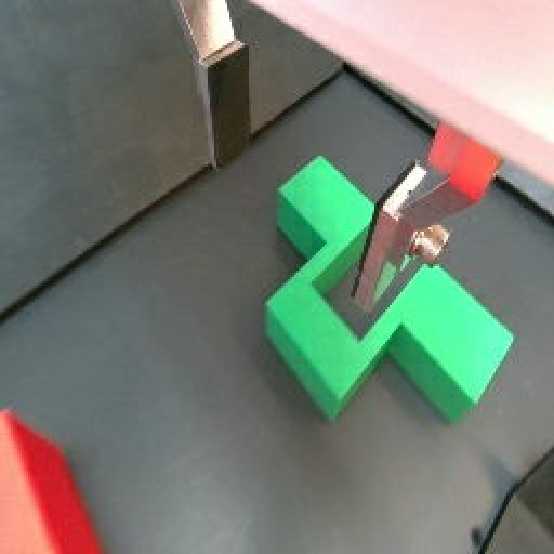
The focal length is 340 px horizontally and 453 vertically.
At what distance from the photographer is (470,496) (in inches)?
7.41

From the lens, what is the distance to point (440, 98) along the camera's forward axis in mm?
64

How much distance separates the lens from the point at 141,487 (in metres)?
0.188

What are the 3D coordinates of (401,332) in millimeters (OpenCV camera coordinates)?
(80, 24, 206)

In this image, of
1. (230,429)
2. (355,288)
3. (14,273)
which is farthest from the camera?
(14,273)

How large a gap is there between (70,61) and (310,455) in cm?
25.3

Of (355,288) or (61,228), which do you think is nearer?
(355,288)

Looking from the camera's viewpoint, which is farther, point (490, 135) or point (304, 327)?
point (304, 327)

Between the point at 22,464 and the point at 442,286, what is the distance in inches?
9.11

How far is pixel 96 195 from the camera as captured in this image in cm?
24.9

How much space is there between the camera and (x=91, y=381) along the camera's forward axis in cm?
21.4

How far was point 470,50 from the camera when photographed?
0.200ft

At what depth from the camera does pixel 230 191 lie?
288mm

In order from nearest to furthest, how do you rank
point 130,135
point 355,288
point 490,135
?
point 490,135 → point 355,288 → point 130,135

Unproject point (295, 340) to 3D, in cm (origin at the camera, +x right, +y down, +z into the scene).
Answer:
(1.4, 2.7, 19.6)

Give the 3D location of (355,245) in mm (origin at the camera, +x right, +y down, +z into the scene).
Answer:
(60, -18, 240)

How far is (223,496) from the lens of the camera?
0.613 ft

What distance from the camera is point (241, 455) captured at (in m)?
0.196

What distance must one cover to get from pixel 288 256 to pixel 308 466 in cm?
11.4

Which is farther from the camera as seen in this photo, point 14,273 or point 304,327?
point 14,273

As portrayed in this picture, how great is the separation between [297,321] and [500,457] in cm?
13.4

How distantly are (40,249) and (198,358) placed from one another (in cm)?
12.6

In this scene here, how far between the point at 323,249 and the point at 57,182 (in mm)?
188
